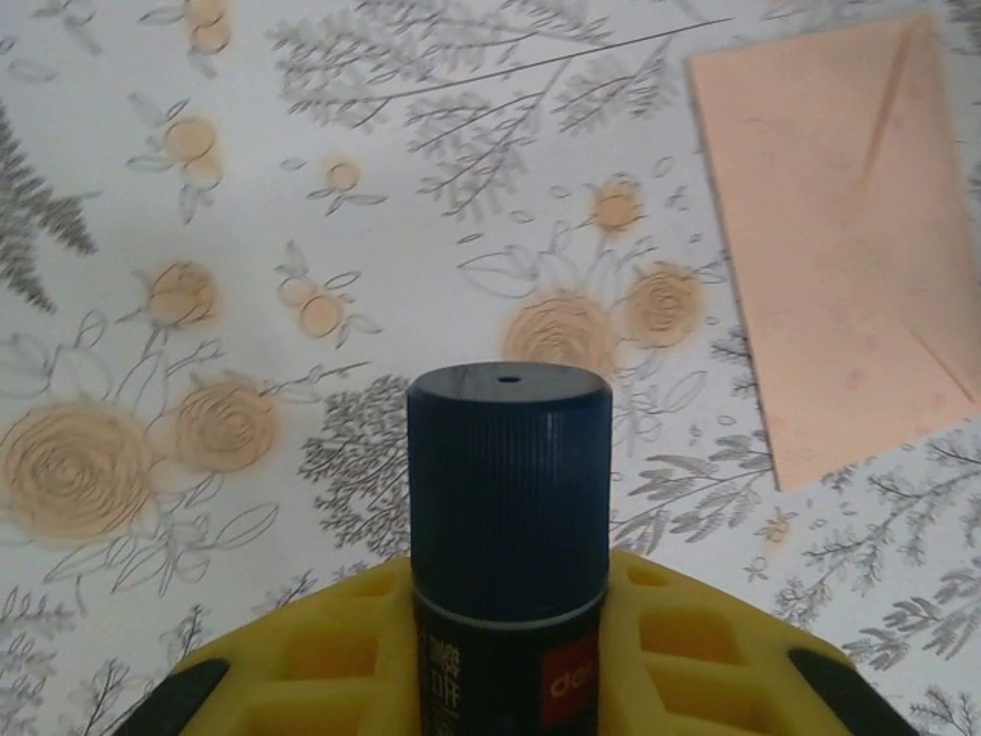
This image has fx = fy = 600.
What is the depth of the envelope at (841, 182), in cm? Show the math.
Real size: about 16.0 cm
Edge pixels: (810, 35), (896, 443)
Apparent size = sqrt((896 - 810)^2 + (443 - 35)^2) = 417 px
Distance = focal length * real size / apparent size = 600 * 16.0 / 417 = 23.0 cm
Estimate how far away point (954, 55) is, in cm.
23.5
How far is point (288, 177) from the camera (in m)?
0.176
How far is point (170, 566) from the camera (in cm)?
17.4
